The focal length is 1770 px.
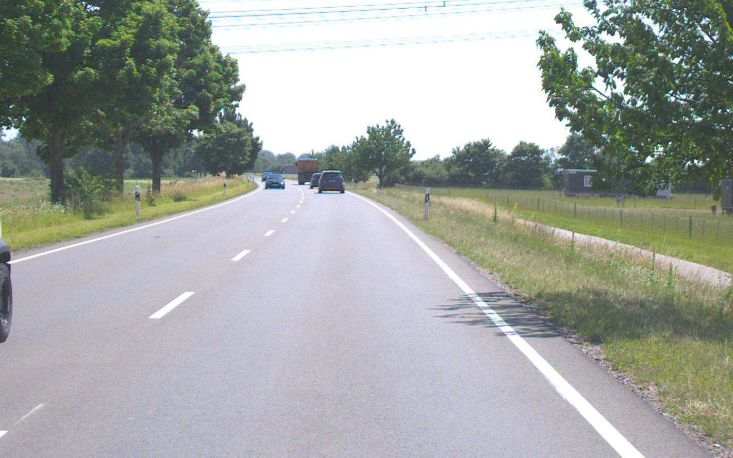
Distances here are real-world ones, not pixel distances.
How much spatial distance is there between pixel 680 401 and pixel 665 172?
1135cm

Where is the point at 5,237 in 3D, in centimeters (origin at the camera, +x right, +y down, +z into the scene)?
(-312, 7, 1530)

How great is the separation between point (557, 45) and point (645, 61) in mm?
1718

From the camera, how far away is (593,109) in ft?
69.0

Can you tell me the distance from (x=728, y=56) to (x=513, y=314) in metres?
3.50

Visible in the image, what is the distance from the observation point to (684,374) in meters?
13.6

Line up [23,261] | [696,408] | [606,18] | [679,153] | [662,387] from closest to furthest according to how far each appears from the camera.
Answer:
1. [696,408]
2. [662,387]
3. [23,261]
4. [606,18]
5. [679,153]

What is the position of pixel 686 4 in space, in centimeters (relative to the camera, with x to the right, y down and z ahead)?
(356, -248, 1960)

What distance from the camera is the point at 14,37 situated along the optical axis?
41968 millimetres

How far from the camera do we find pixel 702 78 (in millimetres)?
20303

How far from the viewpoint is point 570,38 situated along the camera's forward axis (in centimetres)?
2238

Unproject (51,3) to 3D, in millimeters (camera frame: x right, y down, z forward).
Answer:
(-7615, -5415, 42660)

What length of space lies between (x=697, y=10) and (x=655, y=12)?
1.90 metres

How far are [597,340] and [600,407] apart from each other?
16.4 feet

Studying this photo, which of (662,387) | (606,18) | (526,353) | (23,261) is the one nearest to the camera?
(662,387)

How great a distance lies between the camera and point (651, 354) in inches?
587

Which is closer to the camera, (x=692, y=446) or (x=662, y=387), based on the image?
(x=692, y=446)

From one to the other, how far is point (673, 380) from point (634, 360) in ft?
3.61

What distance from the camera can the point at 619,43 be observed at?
21.6 m

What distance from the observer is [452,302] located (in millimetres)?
20285

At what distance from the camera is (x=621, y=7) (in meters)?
21.3

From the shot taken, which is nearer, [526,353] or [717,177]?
[526,353]

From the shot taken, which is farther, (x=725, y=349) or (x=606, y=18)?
(x=606, y=18)
